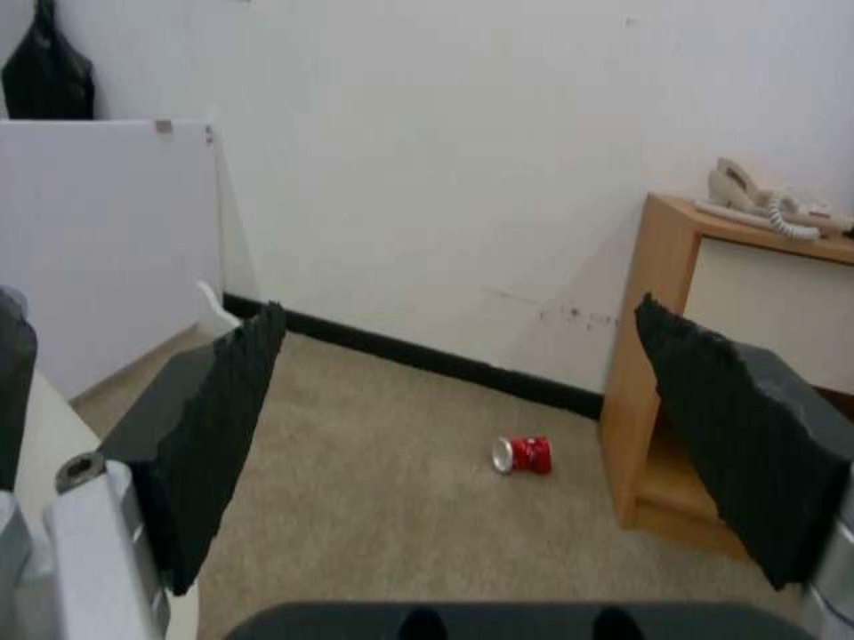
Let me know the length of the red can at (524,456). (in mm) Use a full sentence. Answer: Physically, the red can at (524,456) is about 121 millimetres in length.
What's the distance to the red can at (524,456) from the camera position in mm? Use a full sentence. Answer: In camera coordinates, the red can at (524,456) has a depth of 886 millimetres.
